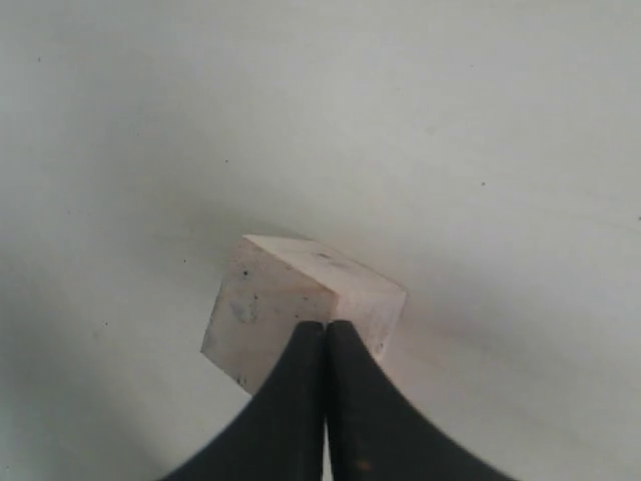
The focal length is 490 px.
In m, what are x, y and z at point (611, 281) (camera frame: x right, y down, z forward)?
(0.073, 0.015, 0.124)

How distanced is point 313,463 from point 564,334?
0.088 m

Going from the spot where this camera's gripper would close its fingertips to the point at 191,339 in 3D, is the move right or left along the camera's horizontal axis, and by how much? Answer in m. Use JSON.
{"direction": "left", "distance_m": 0.056}

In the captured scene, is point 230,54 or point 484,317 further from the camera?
point 230,54

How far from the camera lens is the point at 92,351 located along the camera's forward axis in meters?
0.260

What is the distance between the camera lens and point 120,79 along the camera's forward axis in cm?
27.5

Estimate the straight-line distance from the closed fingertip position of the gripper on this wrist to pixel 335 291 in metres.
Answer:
0.017

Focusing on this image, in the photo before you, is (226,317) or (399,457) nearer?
(399,457)

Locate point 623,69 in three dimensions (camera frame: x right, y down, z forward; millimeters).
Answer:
(79, -39, 129)

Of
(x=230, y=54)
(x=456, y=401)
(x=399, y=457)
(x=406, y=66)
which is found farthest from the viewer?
(x=230, y=54)

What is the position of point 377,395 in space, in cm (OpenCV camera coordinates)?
(1.0, 2.9, 8.3)

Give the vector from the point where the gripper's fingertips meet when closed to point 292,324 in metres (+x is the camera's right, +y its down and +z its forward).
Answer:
(-0.008, -0.006, 0.010)

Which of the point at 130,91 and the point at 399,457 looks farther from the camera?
the point at 130,91

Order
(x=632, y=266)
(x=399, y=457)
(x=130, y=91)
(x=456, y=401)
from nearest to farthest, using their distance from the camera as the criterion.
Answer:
(x=399, y=457) < (x=632, y=266) < (x=456, y=401) < (x=130, y=91)

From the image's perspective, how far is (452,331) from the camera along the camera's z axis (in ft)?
0.480

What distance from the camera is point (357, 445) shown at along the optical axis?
2.70 inches

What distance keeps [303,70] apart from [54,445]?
24.2 cm

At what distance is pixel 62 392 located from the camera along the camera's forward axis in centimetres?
27.4

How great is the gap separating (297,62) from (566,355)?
139 millimetres

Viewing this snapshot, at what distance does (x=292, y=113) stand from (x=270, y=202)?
0.119 feet

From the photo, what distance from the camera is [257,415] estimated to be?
0.078 m

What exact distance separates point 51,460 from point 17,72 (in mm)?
265

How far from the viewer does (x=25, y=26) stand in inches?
14.31

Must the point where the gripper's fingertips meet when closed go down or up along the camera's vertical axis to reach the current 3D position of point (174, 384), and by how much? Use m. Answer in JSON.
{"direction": "down", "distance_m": 0.038}

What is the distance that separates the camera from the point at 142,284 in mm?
240

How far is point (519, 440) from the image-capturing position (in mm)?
132

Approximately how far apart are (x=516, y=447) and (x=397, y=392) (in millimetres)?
69
